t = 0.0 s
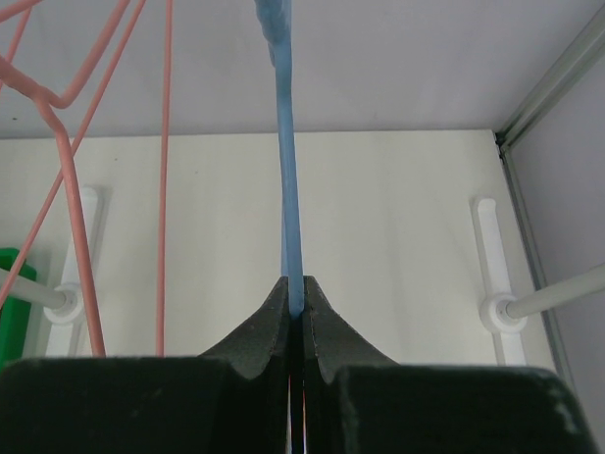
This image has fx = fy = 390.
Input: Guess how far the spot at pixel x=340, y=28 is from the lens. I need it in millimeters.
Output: 493
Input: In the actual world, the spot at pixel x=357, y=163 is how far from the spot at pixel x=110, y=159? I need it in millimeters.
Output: 417
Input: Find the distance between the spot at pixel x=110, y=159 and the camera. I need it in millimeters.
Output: 647
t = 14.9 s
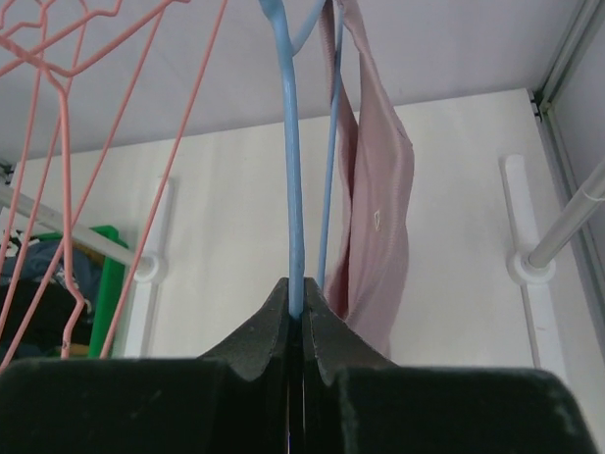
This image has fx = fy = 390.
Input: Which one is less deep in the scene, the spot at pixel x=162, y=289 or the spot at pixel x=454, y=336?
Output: spot at pixel x=454, y=336
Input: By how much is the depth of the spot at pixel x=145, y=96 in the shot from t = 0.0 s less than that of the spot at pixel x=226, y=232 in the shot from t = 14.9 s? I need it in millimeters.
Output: 113
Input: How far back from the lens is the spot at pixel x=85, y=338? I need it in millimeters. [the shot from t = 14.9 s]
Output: 654
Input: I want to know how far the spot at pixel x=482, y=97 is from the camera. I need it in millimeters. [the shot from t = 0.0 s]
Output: 623
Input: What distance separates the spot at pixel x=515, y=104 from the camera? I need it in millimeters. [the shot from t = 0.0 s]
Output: 642
